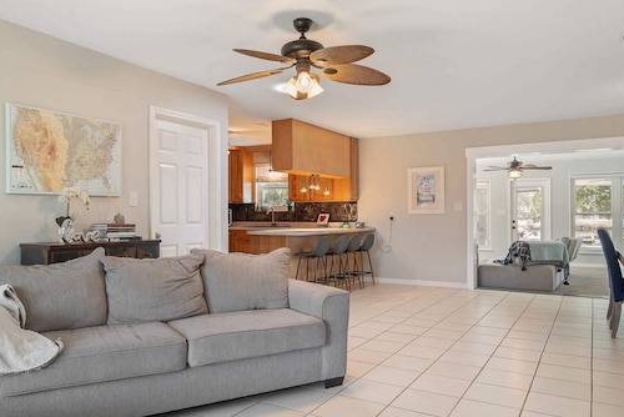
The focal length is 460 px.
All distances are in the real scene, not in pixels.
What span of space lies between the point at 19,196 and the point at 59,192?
0.93ft

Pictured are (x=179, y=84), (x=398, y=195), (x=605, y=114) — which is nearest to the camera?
(x=179, y=84)

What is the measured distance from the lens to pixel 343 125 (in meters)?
7.04

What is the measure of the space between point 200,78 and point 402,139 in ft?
13.6

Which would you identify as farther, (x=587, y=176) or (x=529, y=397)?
(x=587, y=176)

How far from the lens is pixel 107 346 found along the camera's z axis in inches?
90.2

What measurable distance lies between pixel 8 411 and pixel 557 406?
116 inches

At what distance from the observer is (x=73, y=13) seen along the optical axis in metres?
3.19

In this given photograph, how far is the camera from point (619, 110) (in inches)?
242

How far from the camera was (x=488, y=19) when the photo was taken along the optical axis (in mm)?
3351

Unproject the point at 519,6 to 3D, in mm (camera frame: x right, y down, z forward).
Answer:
(1399, -1356, 3161)

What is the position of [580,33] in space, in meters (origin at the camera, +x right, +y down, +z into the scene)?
(2.07, -1.35, 3.62)

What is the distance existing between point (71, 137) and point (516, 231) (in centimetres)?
1016

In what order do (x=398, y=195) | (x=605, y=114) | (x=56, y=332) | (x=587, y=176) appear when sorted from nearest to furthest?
1. (x=56, y=332)
2. (x=605, y=114)
3. (x=398, y=195)
4. (x=587, y=176)

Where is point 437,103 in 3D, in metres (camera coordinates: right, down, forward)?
(1.55, -1.30, 5.73)

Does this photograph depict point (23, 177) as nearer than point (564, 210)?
Yes

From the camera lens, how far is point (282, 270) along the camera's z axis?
337 centimetres

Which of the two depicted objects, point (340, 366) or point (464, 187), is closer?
point (340, 366)

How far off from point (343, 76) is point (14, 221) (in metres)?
2.65

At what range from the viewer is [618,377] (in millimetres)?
3197

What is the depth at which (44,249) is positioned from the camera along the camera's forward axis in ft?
10.2

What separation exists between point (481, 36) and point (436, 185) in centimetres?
402

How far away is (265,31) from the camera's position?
3536mm
